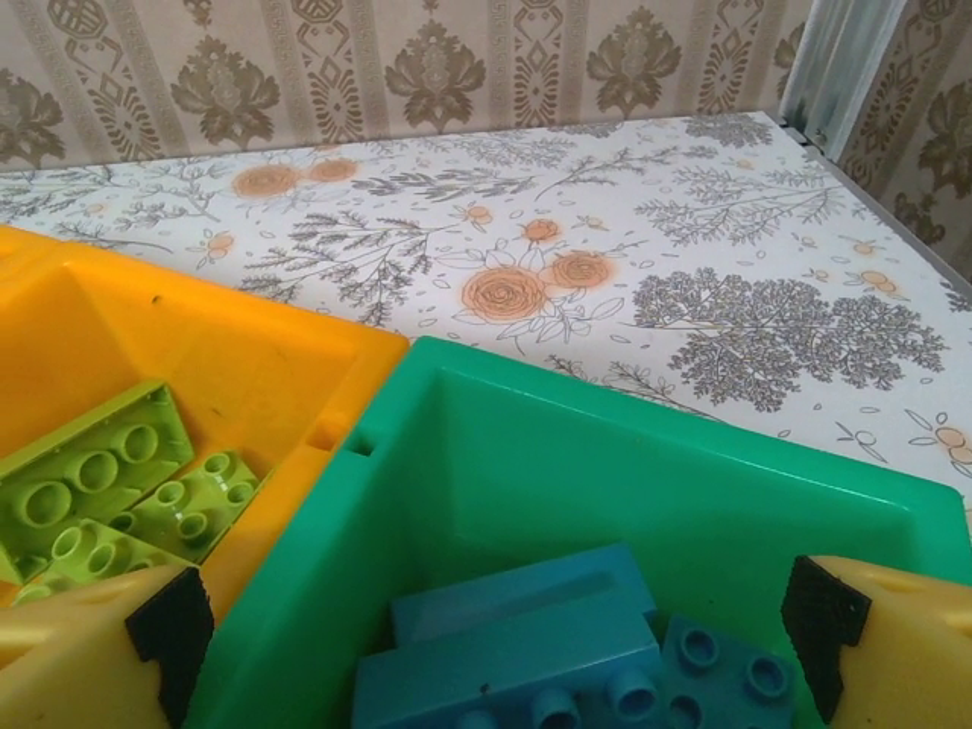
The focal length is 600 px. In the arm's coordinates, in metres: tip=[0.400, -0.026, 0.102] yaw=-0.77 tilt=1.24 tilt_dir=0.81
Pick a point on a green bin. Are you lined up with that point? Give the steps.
Green bin: at (608, 441)
Where the gripper would land if lowered vertically: (502, 681)
Error right in the image: about 0.025 m
Error up in the image: about 0.039 m
Image right, in the arm's axes = (cos(yaw), sin(yaw)) = (cos(-0.77), sin(-0.77)) = (0.718, -0.696)
Image up, in the arm's axes = (-sin(yaw), cos(yaw)) = (0.696, 0.718)
Move = error right * image right + error up * image up = 0.025 * (0.718, -0.696) + 0.039 * (0.696, 0.718) = (0.045, 0.011) m
Goal = tip + move = (0.400, -0.026) + (0.045, 0.011) = (0.445, -0.015) m
Distance to move = sqrt(0.045^2 + 0.011^2) = 0.046 m
Lined up (within 0.02 m)? 0.046 >= 0.02, so no
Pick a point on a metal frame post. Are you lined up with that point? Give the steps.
Metal frame post: at (851, 61)
Where the gripper would land if lowered vertically: (502, 681)
Error right in the image: about 0.241 m
Error up in the image: about 0.376 m
Image right, in the arm's axes = (cos(yaw), sin(yaw)) = (cos(-0.77), sin(-0.77)) = (0.718, -0.696)
Image up, in the arm's axes = (-sin(yaw), cos(yaw)) = (0.696, 0.718)
Move = error right * image right + error up * image up = 0.241 * (0.718, -0.696) + 0.376 * (0.696, 0.718) = (0.435, 0.102) m
Goal = tip + move = (0.400, -0.026) + (0.435, 0.102) = (0.835, 0.076) m
Distance to move = sqrt(0.435^2 + 0.102^2) = 0.447 m
Lined up (within 0.02 m)? 0.447 >= 0.02, so no
